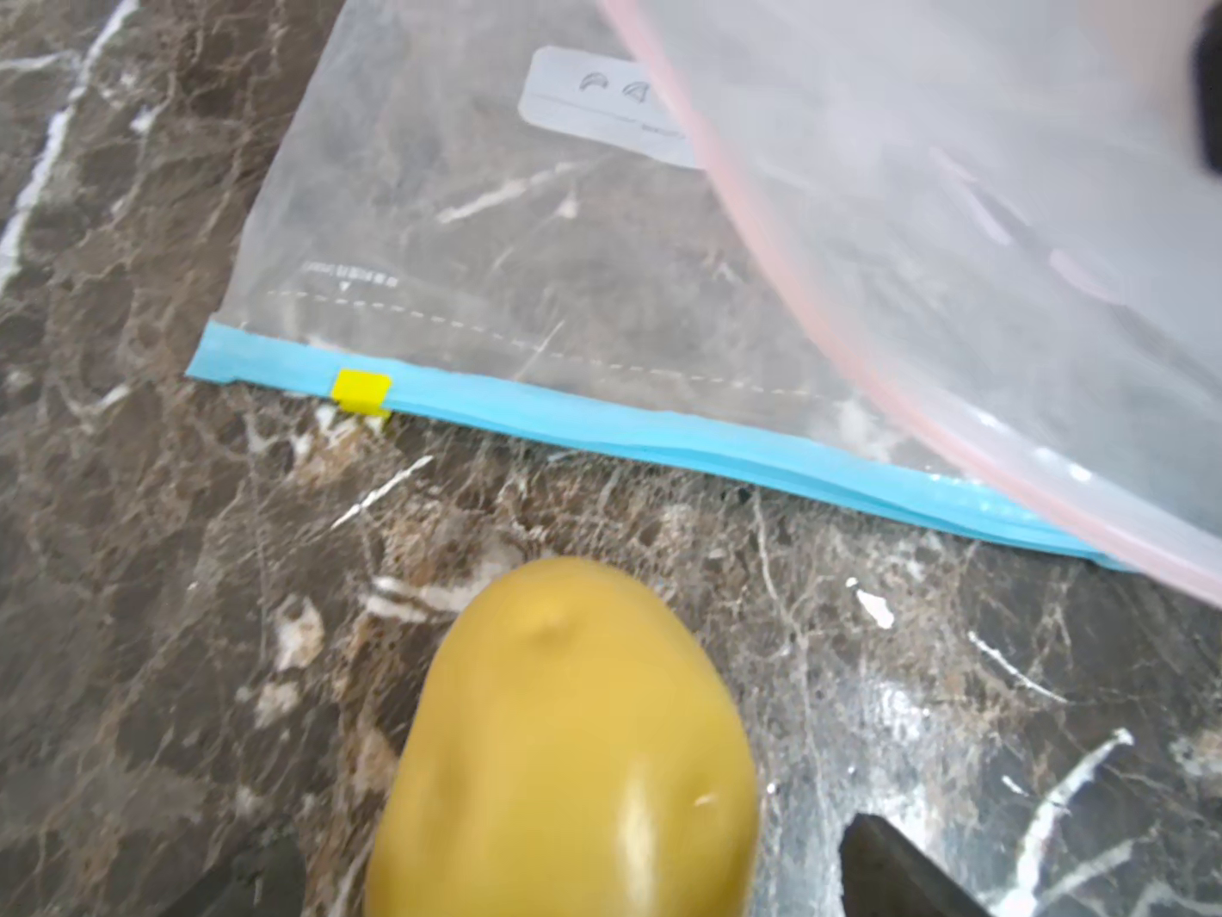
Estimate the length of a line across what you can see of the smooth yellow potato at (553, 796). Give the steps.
Physical size: about 6.3 cm
Endpoints: (391, 796), (756, 796)
Size in the image = 756 - 391 = 365 px
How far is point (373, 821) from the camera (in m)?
0.129
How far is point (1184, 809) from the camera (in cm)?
14.2
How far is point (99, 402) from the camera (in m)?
0.156
